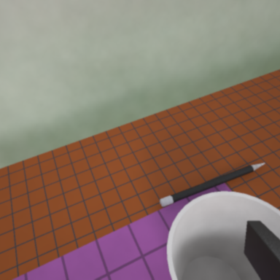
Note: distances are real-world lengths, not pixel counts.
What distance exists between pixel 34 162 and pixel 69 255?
0.15m

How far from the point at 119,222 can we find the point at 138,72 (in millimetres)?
467

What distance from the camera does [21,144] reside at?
2.145 feet

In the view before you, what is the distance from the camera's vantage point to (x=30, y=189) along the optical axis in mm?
317

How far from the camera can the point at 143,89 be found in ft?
2.31

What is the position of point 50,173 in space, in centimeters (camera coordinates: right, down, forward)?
(-12.6, 4.6, 33.4)

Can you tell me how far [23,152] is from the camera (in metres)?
0.68

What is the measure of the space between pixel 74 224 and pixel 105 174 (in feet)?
0.25

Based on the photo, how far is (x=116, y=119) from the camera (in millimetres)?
742

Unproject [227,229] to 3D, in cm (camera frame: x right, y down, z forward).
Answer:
(7.6, 7.7, 21.2)

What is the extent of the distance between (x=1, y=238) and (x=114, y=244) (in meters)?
0.13

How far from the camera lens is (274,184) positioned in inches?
12.06

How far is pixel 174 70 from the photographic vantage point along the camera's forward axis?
709 mm

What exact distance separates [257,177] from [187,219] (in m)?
0.17

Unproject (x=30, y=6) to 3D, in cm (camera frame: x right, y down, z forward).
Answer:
(-20.5, -25.1, 44.9)

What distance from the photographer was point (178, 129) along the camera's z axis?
376mm

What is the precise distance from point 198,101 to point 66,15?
12.54 inches

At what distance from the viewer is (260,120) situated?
38.0 centimetres
